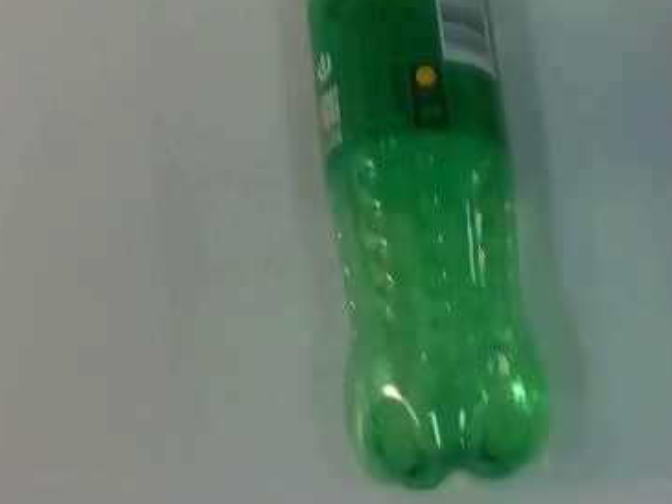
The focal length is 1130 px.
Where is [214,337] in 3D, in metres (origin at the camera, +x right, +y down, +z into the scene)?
(-0.040, 0.029, 0.380)

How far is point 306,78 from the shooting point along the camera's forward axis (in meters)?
0.412

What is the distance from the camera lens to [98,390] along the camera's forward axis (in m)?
0.378

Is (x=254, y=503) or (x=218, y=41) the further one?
(x=218, y=41)

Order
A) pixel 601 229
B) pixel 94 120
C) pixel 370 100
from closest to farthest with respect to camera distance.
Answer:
pixel 370 100 → pixel 601 229 → pixel 94 120

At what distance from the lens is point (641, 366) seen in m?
0.361

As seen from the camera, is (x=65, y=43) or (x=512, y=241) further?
(x=65, y=43)

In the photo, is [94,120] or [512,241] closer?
[512,241]

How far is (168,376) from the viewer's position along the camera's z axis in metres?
0.377

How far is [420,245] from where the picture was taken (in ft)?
1.088

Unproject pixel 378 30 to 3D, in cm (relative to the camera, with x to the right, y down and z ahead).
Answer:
(1.3, -6.7, 35.1)

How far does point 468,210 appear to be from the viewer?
0.334 meters

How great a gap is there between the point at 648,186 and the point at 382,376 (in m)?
0.123

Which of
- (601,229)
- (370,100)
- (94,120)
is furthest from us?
(94,120)

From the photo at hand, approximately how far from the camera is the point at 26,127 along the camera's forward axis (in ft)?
1.364

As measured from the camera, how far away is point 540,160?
39.1cm

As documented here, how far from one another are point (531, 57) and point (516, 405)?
139 millimetres

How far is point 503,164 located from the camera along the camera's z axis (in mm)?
349

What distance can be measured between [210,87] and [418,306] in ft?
0.431

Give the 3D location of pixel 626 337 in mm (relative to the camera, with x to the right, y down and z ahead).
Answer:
(96, 28, 365)

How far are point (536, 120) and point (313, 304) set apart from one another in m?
0.102

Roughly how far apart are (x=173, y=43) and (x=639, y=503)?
23.0 centimetres

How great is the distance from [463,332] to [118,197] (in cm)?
14.0
